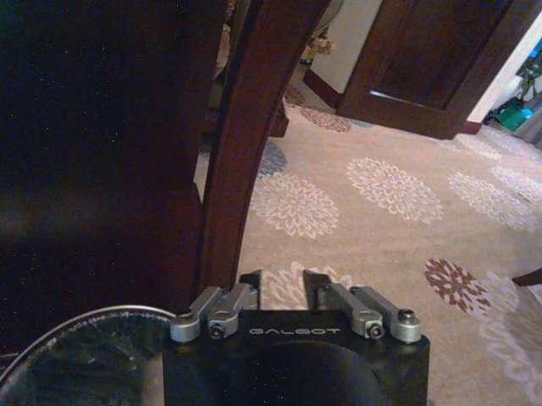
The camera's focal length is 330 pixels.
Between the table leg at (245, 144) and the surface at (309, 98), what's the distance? 166.1cm
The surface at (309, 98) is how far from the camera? 197.8cm
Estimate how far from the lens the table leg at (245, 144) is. 44.0cm
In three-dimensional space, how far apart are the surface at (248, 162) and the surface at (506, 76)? 240.8cm
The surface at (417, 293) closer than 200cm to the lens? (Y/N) Y
